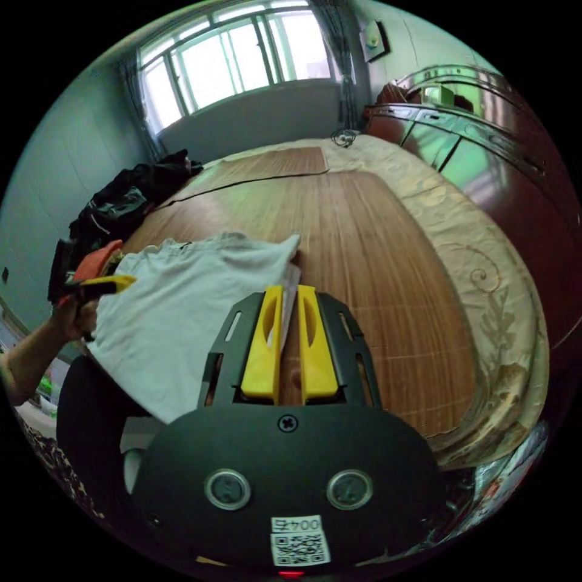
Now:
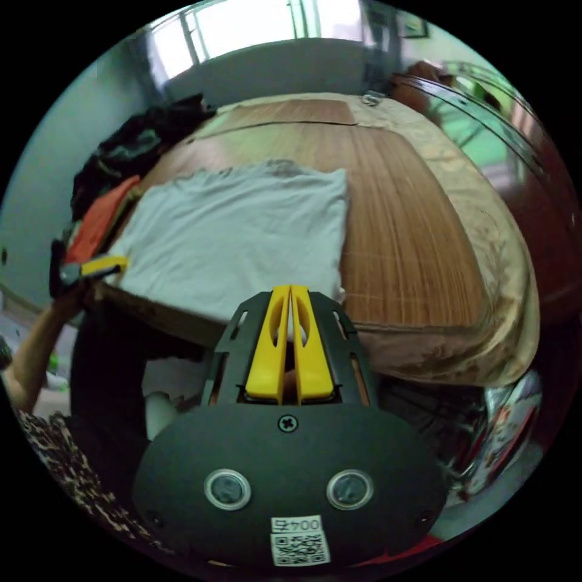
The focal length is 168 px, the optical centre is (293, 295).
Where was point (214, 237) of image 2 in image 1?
[163, 328]
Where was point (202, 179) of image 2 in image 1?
[166, 254]
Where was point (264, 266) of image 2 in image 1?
[197, 372]
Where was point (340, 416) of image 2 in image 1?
on the gripper
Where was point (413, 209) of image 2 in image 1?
[383, 273]
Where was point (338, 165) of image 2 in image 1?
[295, 229]
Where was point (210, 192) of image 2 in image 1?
[168, 272]
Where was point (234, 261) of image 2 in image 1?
[174, 361]
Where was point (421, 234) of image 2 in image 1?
[391, 310]
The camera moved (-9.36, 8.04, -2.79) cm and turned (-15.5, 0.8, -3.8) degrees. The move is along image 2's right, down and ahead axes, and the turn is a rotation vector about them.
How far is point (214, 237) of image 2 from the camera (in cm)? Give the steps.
In image 1: (163, 328)
Lens distortion: too large to triangulate
Depth by eye ≈ 27.1 cm
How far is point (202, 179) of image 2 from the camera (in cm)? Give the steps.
In image 1: (166, 254)
Lens distortion: too large to triangulate
Depth by eye ≈ 35.1 cm
